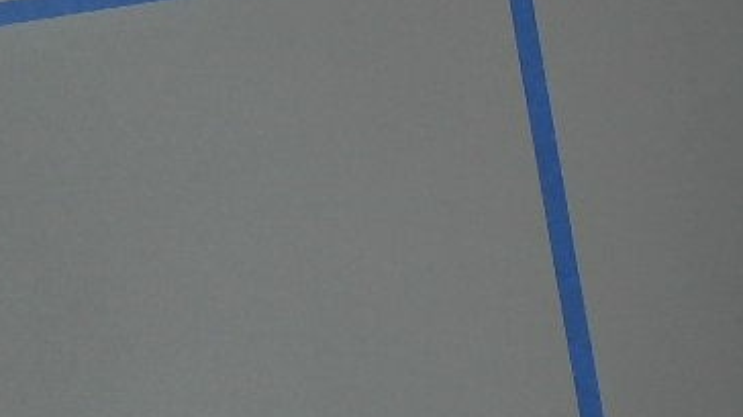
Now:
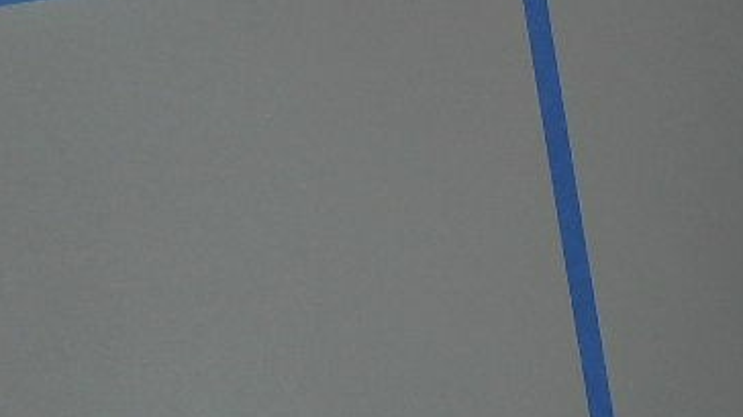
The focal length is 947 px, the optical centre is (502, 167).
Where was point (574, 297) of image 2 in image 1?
[565, 308]
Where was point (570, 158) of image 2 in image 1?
[559, 170]
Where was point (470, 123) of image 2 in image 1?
[460, 137]
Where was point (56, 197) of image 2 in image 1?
[53, 213]
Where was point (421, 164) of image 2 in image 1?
[412, 178]
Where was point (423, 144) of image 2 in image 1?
[414, 158]
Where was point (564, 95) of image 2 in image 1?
[553, 108]
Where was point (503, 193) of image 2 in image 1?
[493, 205]
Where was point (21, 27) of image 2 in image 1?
[18, 47]
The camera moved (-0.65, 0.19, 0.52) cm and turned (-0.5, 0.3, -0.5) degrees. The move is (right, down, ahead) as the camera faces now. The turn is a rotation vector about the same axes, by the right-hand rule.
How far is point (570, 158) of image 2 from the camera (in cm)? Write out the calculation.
In image 1: (559, 170)
Lens distortion: small
Corrected for the turn = (559, 170) rotated by (0.5, -0.3, 0.5) degrees = (554, 162)
Shift in x = 554 - 570 = -16 px
Pixels from centre = 554 - 502 = 52 px
Depth = (focal length * move right - pixels from centre * move ahead) / shift = (947 * (-0.65) - 52 * 0.52) / (-16) = (-615.55 - 27.04) / (-16) = -642.59 / (-16) = 40.2 cm
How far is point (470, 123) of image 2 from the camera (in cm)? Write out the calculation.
In image 1: (460, 137)
Lens distortion: small
Corrected for the turn = (460, 137) rotated by (0.5, -0.3, 0.5) degrees = (455, 128)
Shift in x = 455 - 470 = -15 px
Pixels from centre = 455 - 502 = -47 px
Depth = (focal length * move right - pixels from centre * move ahead) / shift = (947 * (-0.65) - (-47) * 0.52) / (-15) = (-615.55 - (-24.44)) / (-15) = -591.11 / (-15) = 39.4 cm
